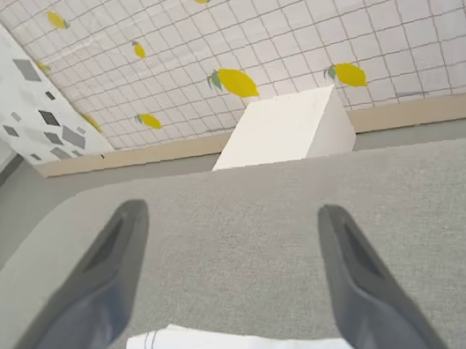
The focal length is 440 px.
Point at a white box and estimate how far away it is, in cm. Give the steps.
Pixel: (292, 128)
Edges: (231, 134), (347, 118)
Size in pixels = sqrt((347 - 231)^2 + (134 - 118)^2) = 117 px
True size ≈ 24.8 cm
Distance = focal length * true size / size in pixels = 440 * 24.8 / 117 = 93.3 cm
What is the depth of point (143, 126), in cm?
127.3
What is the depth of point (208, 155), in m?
1.254
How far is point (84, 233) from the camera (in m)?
0.550
